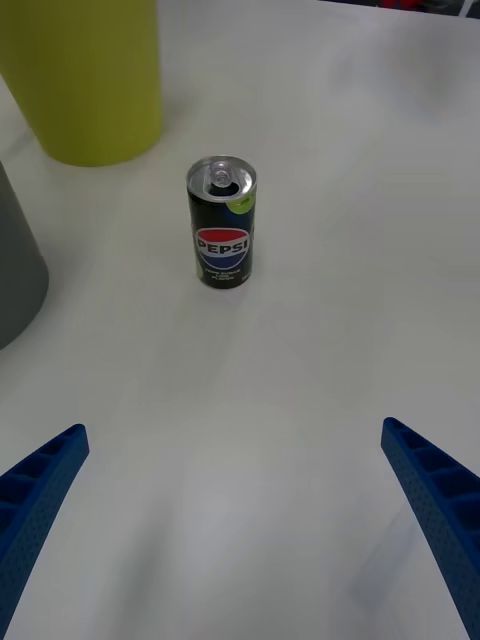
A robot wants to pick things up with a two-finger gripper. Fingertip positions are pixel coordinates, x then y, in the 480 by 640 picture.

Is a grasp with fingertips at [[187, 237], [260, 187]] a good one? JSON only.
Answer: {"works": true}

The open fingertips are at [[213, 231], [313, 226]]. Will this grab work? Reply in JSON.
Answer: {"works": false, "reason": "finger_hits_object"}

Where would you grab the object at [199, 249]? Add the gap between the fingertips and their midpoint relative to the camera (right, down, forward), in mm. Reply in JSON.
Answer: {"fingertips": [[176, 210], [268, 208]], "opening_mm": 72, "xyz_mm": [-13, -89, 310]}

